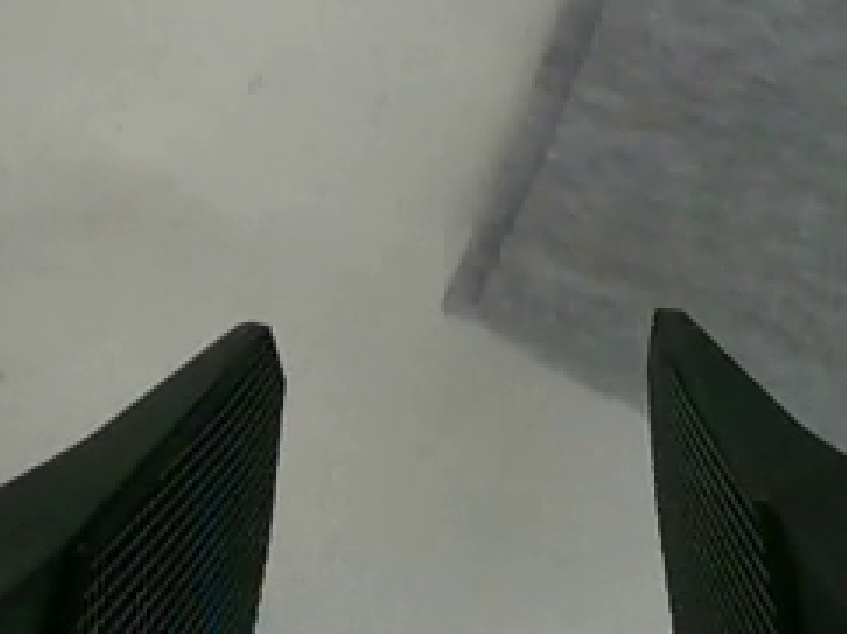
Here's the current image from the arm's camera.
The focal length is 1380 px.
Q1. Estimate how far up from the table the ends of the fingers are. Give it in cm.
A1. 11.4

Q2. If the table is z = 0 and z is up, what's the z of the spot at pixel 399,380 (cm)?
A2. 0.0

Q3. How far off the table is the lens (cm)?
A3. 24.7

